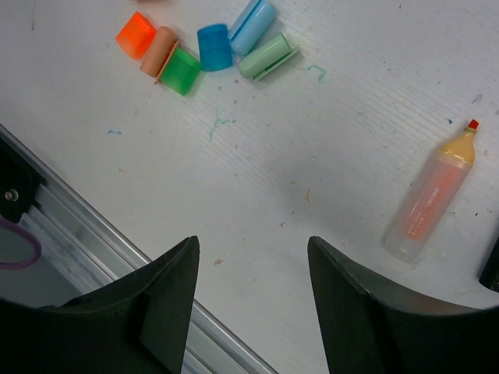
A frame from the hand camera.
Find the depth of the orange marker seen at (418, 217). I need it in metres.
The orange marker seen at (418, 217) sits about 0.206 metres away.

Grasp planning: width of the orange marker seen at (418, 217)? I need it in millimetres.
Maybe 24 millimetres.

